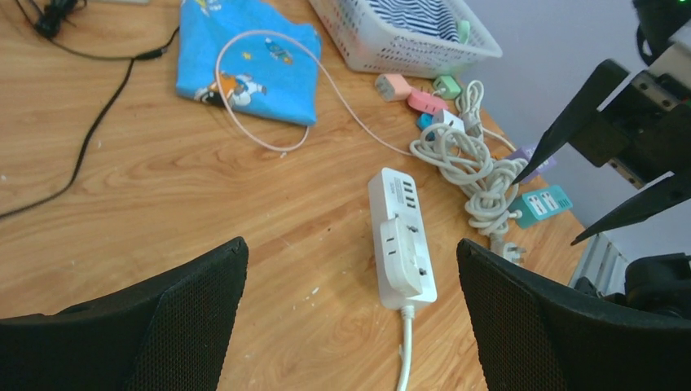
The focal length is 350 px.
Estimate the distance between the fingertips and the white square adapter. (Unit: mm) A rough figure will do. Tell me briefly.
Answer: approx 162 mm
